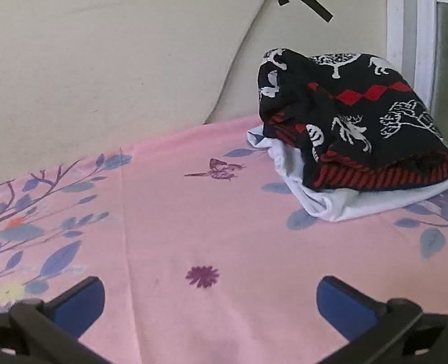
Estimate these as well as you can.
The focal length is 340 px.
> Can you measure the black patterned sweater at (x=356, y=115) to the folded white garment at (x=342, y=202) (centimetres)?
about 11.9 centimeters
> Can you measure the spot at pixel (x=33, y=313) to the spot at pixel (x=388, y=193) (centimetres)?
about 31.6 centimeters
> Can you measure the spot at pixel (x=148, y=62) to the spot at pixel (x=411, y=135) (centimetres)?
about 33.6 centimeters
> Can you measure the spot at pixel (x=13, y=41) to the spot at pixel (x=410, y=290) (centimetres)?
about 49.7 centimeters
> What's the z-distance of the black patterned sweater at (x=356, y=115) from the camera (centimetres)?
about 35.0 centimeters
